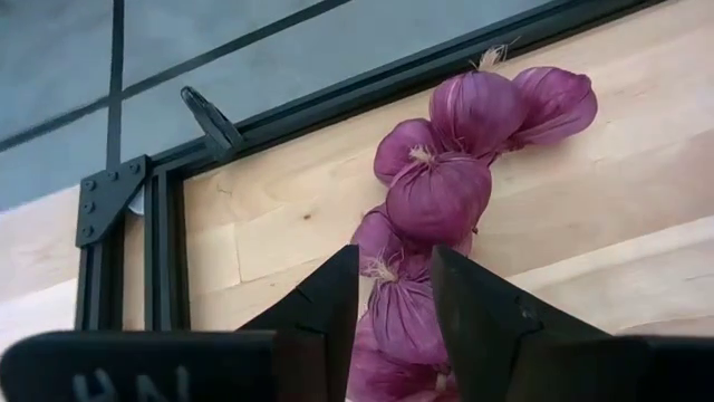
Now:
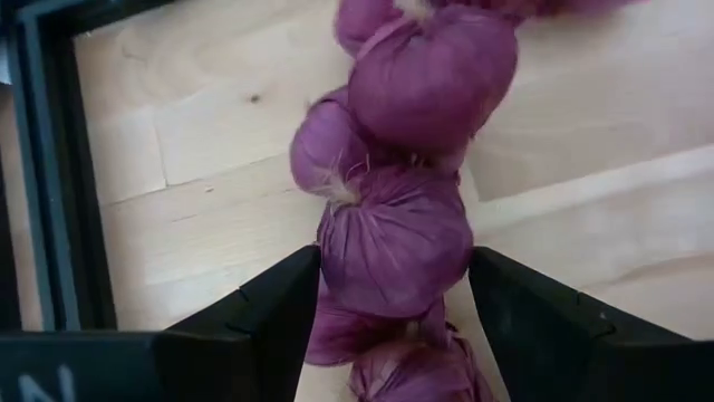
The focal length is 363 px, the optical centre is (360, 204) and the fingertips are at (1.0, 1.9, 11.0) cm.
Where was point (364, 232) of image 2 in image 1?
[399, 300]
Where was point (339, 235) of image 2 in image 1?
[383, 302]
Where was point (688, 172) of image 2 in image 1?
[634, 255]
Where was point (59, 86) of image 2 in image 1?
[173, 214]
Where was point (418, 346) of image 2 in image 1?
[444, 394]
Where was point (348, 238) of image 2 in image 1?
[389, 304]
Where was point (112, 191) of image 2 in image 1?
[199, 287]
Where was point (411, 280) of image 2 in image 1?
[432, 335]
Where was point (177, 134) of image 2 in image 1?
[250, 244]
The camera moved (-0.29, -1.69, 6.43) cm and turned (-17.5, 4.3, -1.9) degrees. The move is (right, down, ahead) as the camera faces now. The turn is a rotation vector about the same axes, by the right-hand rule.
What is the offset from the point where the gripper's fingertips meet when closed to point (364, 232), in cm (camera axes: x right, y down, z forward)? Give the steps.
Match in image 1: (399, 300)
Lens distortion: small
With the camera's turn undone = (399, 300) rotated by (17.5, -4.3, 1.9) degrees = (369, 187)
Shift in y = 187 - 232 = -45 px
Pixels from centre = 187 - 204 = -17 px
Depth = (focal length × move down - pixels from centre × move ahead) / shift = (363 × (-1.69) - (-17) × 6.43) / (-45) = (-613.47 - (-109.31)) / (-45) = -504.16 / (-45) = 11.2 cm
Right of the camera = (x - centre x) × depth / focal length = (364 - 360) × 11.2 / 363 = 0.1 cm
Down from the camera = (y - centre y) × depth / focal length = (232 - 204) × 11.2 / 363 = 0.9 cm
Offset = (right, down, depth) - fingertips = (0.1, 0.9, 11.2) - (1.0, 1.9, 11.0) = (-0.9, -1.0, 0.2) cm
Between the fingers? maybe
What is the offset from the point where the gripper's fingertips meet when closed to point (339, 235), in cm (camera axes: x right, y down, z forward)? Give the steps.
Match in image 1: (383, 302)
Lens distortion: small
With the camera's turn undone = (383, 302) rotated by (17.5, -4.3, 1.9) degrees = (354, 189)
Shift in y = 189 - 235 = -46 px
Pixels from centre = 189 - 204 = -15 px
Depth = (focal length × move down - pixels from centre × move ahead) / shift = (363 × (-1.69) - (-15) × 6.43) / (-46) = (-613.47 - (-96.45)) / (-46) = -517.02 / (-46) = 11.2 cm
Right of the camera = (x - centre x) × depth / focal length = (339 - 360) × 11.2 / 363 = -0.6 cm
Down from the camera = (y - centre y) × depth / focal length = (235 - 204) × 11.2 / 363 = 1.0 cm
Offset = (right, down, depth) - fingertips = (-0.6, 1.0, 11.2) - (1.0, 1.9, 11.0) = (-1.6, -0.9, 0.2) cm
Between the fingers? maybe
